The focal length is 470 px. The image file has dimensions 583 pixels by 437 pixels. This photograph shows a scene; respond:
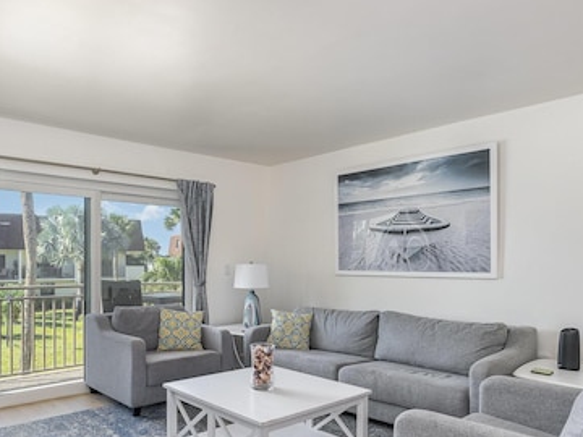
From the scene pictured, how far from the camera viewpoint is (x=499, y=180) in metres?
3.95

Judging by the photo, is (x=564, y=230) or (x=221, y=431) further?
(x=564, y=230)

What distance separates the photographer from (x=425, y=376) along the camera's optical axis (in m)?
3.41

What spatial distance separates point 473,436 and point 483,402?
3.24 feet

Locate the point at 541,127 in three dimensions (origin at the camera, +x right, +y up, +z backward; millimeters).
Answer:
(1789, 643, -3794)

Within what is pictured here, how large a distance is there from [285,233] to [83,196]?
7.47 ft

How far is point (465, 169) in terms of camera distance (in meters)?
4.10

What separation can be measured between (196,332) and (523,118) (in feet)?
10.3

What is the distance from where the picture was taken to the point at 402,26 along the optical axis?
2502 mm

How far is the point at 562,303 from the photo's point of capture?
141 inches

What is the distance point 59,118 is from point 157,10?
6.50ft

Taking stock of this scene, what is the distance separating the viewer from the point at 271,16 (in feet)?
7.65

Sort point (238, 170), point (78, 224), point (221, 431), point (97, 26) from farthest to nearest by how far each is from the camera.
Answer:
point (238, 170) → point (78, 224) → point (221, 431) → point (97, 26)

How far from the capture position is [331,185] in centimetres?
507

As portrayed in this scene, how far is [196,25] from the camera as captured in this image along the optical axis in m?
2.36

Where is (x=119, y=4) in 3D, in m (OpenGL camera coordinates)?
(-0.78, 0.95, -2.13)

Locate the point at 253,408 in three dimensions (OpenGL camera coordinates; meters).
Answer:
(-0.20, -1.00, -2.39)

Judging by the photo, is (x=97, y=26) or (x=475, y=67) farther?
(x=475, y=67)

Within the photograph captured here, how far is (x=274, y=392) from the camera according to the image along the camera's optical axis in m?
2.72

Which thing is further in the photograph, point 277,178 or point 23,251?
point 277,178

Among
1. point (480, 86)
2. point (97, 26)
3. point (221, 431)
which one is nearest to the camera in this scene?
point (97, 26)

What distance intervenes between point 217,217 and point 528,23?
3.43 meters

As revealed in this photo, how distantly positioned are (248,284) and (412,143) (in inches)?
79.7
